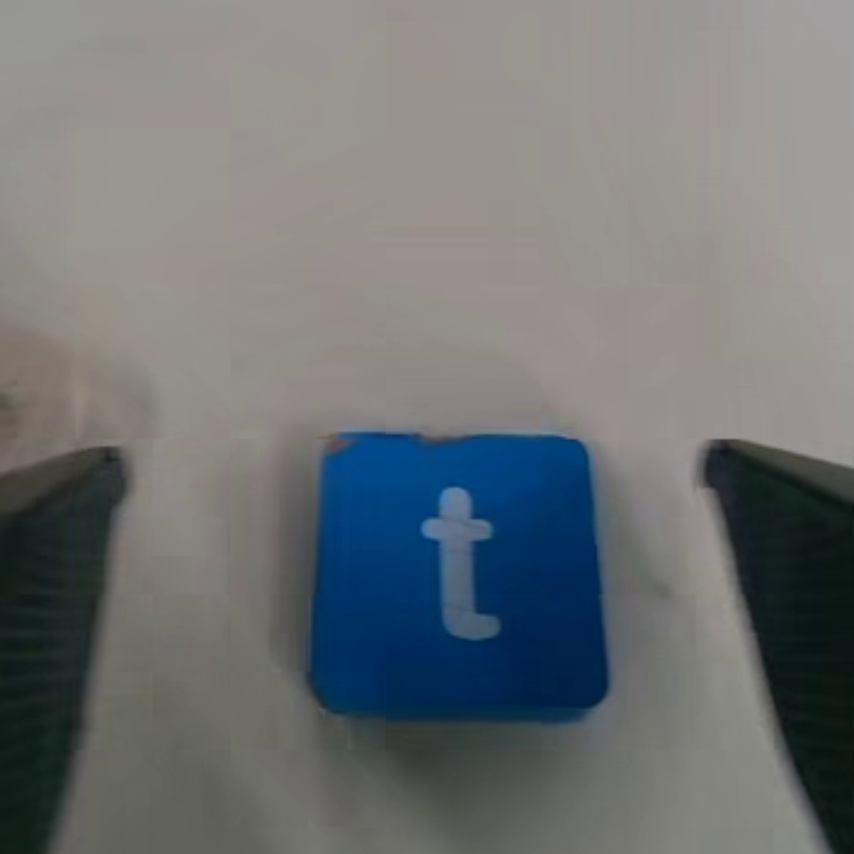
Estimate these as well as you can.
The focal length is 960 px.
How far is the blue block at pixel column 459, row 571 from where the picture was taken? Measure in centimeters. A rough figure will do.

The blue block at pixel column 459, row 571 sits about 10cm away.

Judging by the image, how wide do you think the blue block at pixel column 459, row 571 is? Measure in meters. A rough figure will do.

My estimate is 0.03m.

